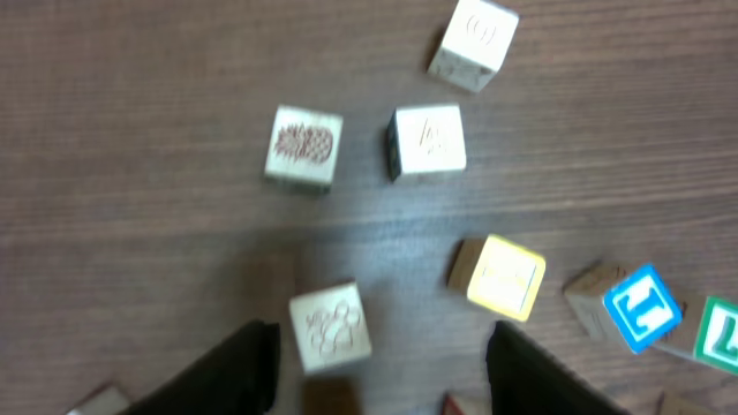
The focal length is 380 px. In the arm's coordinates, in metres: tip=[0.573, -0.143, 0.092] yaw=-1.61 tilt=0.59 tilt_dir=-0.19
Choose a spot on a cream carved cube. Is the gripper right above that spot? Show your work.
Cream carved cube: pixel (423, 130)
Where the gripper would land: (352, 306)
Error right in the image ≈ 0.031 m
Error up in the image ≈ 0.077 m
Image right, in the arm's axes = (cos(yaw), sin(yaw)) = (cos(-1.61), sin(-1.61)) = (-0.039, -0.999)
Image up, in the arm's axes = (-sin(yaw), cos(yaw)) = (0.999, -0.039)
Move = error right × image right + error up × image up = 0.031 × (-0.039, -0.999) + 0.077 × (0.999, -0.039) = (0.076, -0.034) m
Goal = tip + move = (0.573, -0.143) + (0.076, -0.034) = (0.649, -0.177) m
Length of the move = √(0.076² + (-0.034)²) = 0.083 m
Lined up (within 0.02 m)? 0.083 ≥ 0.02, so no
